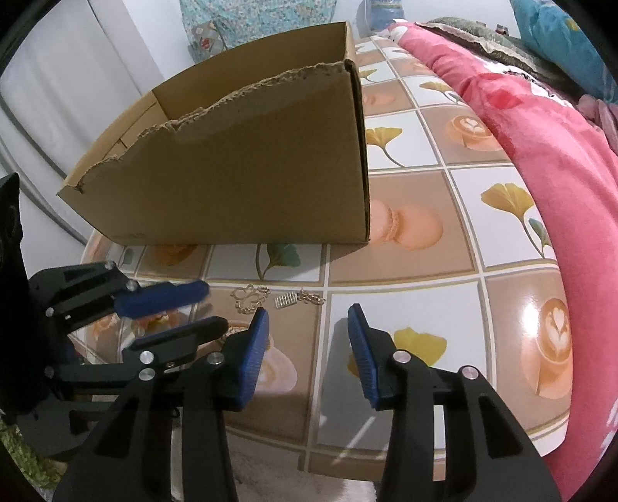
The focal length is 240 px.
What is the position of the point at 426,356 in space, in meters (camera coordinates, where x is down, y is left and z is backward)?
(0.053, -0.064, -0.106)

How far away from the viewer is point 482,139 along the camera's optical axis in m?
0.158

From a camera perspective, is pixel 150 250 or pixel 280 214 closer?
pixel 280 214

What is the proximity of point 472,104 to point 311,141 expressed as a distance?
0.905 feet

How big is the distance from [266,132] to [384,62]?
0.383 meters

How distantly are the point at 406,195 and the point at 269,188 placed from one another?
0.105m

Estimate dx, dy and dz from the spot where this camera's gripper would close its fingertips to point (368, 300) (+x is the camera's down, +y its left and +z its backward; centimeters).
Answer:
(-1.0, -3.5, -0.7)

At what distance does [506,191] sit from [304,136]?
0.522 feet

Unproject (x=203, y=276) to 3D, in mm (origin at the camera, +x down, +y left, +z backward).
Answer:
(16, 81, -175)

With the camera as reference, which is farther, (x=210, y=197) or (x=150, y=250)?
(x=150, y=250)

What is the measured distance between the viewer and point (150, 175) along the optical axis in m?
0.113

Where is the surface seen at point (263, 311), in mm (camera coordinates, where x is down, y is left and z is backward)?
(28, 22, -117)

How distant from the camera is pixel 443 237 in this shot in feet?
0.446

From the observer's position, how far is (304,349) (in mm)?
132

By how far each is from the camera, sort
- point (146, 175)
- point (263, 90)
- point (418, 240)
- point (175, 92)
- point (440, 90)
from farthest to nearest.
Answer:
point (175, 92)
point (440, 90)
point (418, 240)
point (146, 175)
point (263, 90)

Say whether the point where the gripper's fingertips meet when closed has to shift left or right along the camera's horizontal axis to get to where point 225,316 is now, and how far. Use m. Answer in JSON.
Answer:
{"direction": "left", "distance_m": 0.057}

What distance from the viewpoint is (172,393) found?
62 millimetres

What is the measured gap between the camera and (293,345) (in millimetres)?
134

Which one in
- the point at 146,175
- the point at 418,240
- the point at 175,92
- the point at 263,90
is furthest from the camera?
the point at 175,92

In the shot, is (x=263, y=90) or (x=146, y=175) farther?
(x=146, y=175)

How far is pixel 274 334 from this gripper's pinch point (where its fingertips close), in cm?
2.7

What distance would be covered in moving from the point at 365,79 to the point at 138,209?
0.347 meters

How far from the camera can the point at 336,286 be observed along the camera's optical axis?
0.146 meters

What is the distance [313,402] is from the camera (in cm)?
11.5

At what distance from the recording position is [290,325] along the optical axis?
0.141m

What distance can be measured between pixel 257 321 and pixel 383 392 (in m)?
0.065

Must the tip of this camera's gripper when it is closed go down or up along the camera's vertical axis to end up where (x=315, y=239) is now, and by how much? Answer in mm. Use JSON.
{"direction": "up", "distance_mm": 47}
